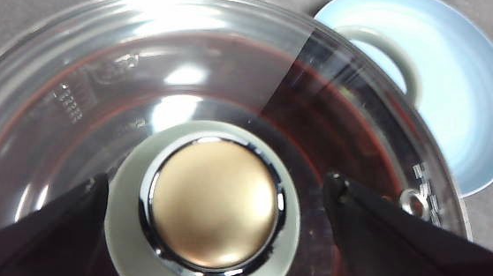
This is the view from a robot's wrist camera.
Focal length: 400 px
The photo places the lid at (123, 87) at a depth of 0.226 m.
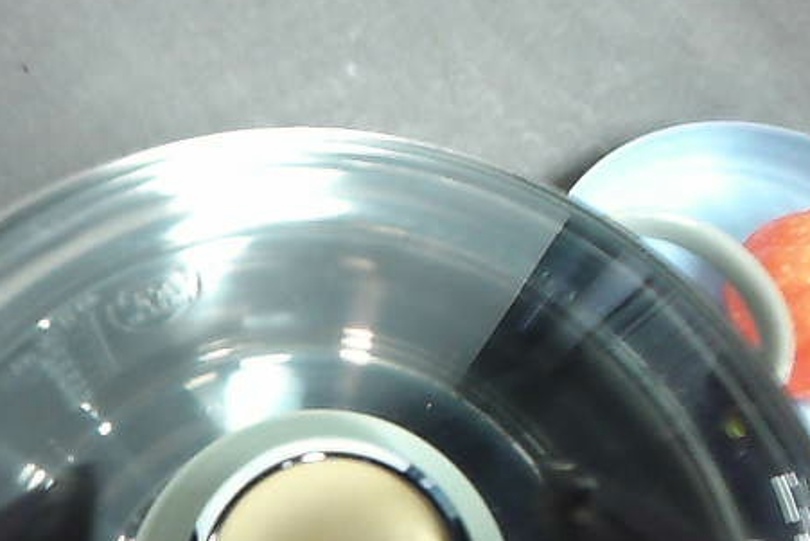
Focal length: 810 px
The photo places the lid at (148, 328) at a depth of 0.223 m.
